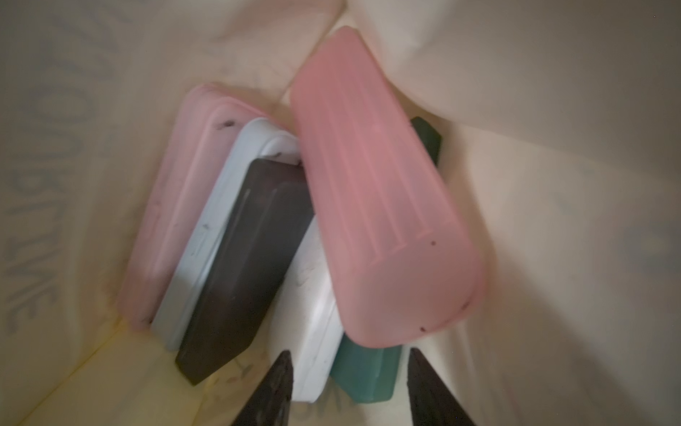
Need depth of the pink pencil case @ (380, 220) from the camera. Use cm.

12.8 cm

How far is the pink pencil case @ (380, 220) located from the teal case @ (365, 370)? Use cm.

10.5 cm

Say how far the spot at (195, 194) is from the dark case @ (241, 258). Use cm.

5.6 cm

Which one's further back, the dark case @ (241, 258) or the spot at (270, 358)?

The spot at (270, 358)

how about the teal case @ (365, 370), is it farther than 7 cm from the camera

Yes

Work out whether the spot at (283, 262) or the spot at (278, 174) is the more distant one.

The spot at (283, 262)

